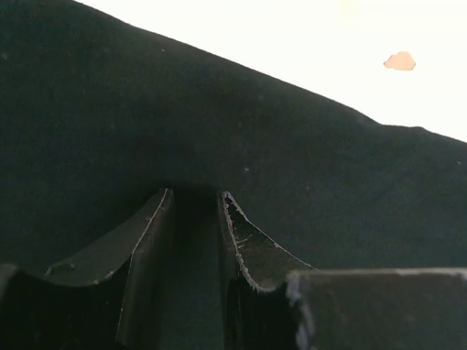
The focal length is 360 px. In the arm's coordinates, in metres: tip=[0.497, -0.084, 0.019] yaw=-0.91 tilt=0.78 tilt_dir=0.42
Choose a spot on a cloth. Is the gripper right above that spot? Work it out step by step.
Cloth: at (58, 111)
Spot straight below the gripper: (189, 193)
Offset right in the image: about -0.052 m
Offset up in the image: about 0.036 m
Image right, in the arm's axes = (cos(yaw), sin(yaw)) = (cos(-0.91), sin(-0.91)) = (0.614, -0.790)
Image up, in the arm's axes = (-sin(yaw), cos(yaw)) = (0.790, 0.614)
Move = offset right * image right + offset up * image up = -0.052 * (0.614, -0.790) + 0.036 * (0.790, 0.614) = (-0.003, 0.063) m
Goal = tip + move = (0.497, -0.084) + (-0.003, 0.063) = (0.494, -0.021) m
Distance to move = sqrt((-0.003)^2 + 0.063^2) = 0.063 m
Lined up (within 0.02 m)? 0.063 >= 0.02, so no
